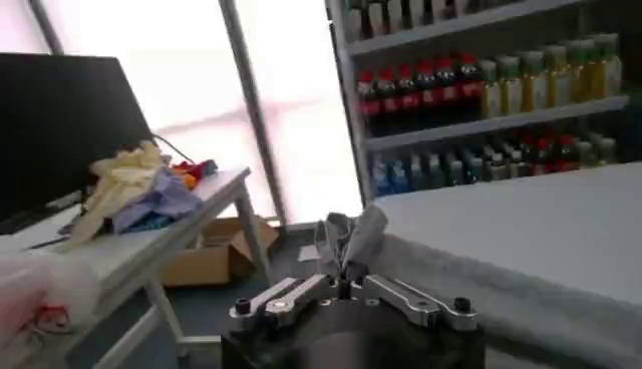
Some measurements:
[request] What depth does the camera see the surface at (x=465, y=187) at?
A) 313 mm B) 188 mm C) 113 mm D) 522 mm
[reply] D
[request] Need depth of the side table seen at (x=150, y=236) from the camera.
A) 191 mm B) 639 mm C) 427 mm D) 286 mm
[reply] B
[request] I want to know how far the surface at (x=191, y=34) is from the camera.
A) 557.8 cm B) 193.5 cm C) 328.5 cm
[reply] B
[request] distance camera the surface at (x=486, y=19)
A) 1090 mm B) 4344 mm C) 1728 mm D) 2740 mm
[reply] A
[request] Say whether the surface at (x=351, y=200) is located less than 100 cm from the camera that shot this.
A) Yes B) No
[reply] B
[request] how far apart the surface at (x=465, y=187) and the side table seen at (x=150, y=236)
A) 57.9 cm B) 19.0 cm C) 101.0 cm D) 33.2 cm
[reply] A
